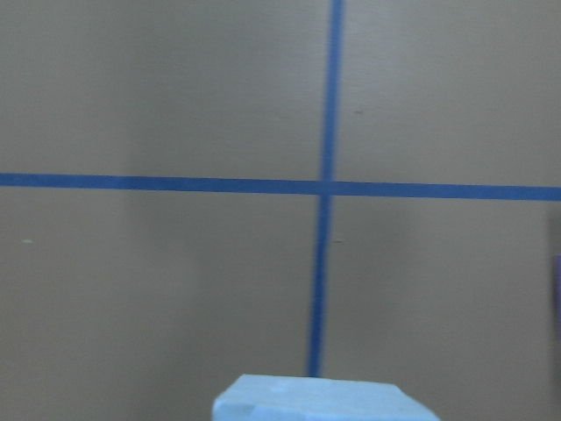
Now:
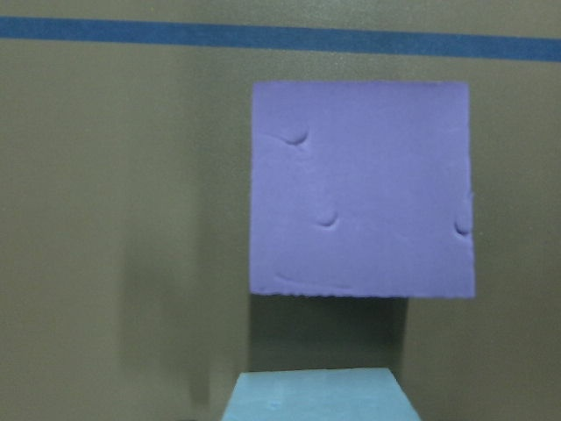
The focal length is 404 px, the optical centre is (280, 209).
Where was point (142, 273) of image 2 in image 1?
[492, 342]
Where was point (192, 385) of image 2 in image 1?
[530, 410]
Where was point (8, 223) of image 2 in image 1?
[404, 313]
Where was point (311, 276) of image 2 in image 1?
out of view
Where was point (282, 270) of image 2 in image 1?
out of view
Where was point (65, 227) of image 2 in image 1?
[441, 315]
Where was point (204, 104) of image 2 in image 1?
[520, 235]
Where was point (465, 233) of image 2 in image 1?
out of view
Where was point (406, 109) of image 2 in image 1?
out of view
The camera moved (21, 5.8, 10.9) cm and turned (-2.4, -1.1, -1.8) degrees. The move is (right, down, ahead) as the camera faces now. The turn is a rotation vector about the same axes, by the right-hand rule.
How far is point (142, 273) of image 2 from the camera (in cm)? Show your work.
Match in image 1: (492, 342)
Lens distortion: small
Without the rotation = (492, 342) rotated by (2.4, 1.1, 1.8) degrees = (495, 331)
Disparity in x = 495 - 142 = 353 px
Pixels from centre = 495 - 280 = 215 px
Depth = (focal length · move right - pixels from centre · move ahead) / disparity = (404 · 21 - 215 · 10.9) / 353 = (8484 - 2343.5) / 353 = 6140.5 / 353 = 17.4 cm
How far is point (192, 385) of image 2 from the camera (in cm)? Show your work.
Match in image 1: (530, 410)
Lens distortion: small
Without the rotation = (530, 410) rotated by (2.4, 1.1, 1.8) degrees = (530, 399)
Disparity in x = 530 - 192 = 338 px
Pixels from centre = 530 - 280 = 250 px
Depth = (focal length · move right - pixels from centre · move ahead) / disparity = (404 · 21 - 250 · 10.9) / 338 = (8484 - 2725) / 338 = 5759 / 338 = 17.0 cm
